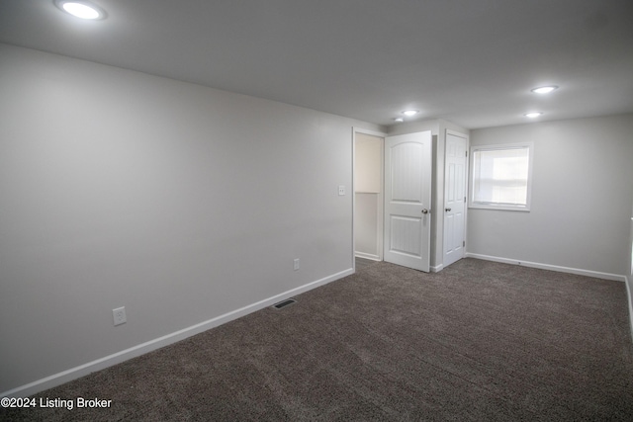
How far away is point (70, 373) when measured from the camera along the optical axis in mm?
2039

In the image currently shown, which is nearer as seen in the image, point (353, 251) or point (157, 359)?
point (157, 359)

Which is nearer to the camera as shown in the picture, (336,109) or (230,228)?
(230,228)

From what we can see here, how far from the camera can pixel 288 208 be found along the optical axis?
10.9 ft

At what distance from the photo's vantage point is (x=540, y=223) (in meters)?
4.34

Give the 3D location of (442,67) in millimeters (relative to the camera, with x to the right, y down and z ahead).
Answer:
(935, -1063, 2201)

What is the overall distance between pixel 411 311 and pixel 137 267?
2537mm

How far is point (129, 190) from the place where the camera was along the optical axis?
2.23 m

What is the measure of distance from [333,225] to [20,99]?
3040 mm

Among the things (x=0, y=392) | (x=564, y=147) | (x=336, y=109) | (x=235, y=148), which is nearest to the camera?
(x=0, y=392)

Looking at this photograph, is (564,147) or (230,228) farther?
(564,147)

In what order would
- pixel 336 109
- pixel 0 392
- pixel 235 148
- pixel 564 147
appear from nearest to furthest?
pixel 0 392, pixel 235 148, pixel 336 109, pixel 564 147

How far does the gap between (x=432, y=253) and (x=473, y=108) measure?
2.02 metres

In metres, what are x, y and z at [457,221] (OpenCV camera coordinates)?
(2.25, 0.17, 4.74)

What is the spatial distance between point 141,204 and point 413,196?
3412 mm

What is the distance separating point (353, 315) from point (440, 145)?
267 cm

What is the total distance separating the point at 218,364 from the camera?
2.20 meters

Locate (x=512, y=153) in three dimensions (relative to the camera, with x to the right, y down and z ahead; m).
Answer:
(2.99, -0.87, 4.53)

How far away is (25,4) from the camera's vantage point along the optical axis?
137 cm

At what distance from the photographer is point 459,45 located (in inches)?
72.4

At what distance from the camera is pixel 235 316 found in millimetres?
2914

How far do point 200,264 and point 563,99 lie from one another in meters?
3.90

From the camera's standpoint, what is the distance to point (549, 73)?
2293mm
